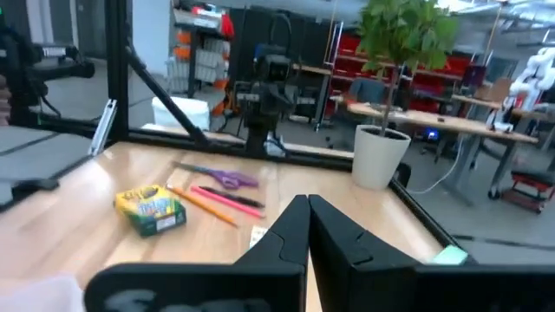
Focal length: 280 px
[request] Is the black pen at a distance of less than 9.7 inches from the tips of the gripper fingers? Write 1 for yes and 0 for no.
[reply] 0
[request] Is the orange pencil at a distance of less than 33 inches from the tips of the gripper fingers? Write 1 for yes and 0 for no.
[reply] 1
